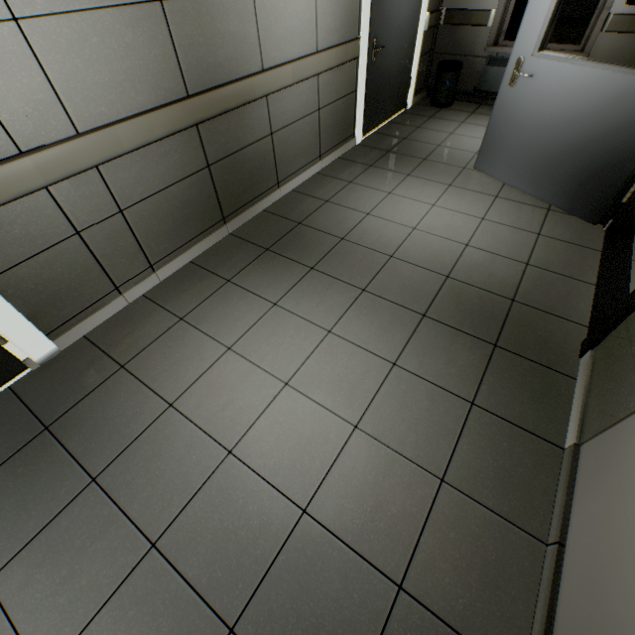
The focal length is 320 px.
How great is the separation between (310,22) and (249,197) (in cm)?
164

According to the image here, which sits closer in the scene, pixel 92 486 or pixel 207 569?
pixel 207 569

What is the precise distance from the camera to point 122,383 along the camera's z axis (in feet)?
6.70

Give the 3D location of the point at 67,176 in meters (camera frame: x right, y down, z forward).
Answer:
(-1.43, -0.81, 1.82)

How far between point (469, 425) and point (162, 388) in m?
1.86

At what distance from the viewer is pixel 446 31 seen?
16.5ft

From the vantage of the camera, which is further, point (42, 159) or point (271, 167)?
point (271, 167)

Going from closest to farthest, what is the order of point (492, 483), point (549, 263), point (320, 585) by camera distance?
point (320, 585) → point (492, 483) → point (549, 263)

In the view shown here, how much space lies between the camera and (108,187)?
2070mm

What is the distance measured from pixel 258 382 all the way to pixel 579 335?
2.19 m

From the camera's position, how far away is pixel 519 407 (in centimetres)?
185

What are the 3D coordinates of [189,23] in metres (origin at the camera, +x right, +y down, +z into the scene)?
(-0.84, -1.92, 2.07)

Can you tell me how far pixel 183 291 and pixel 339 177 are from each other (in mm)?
2345

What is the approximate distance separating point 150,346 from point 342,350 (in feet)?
4.42

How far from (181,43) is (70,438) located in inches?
100

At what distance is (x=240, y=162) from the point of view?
2887mm

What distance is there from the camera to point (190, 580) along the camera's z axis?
1.38 meters

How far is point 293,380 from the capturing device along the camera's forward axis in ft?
6.61

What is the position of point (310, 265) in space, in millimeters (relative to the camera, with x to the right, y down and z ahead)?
(-64, -451, 2750)

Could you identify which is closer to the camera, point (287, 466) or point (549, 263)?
point (287, 466)

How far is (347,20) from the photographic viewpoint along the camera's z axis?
3293 mm

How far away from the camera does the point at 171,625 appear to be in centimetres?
129

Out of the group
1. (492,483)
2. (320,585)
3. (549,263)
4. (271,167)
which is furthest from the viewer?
(271,167)
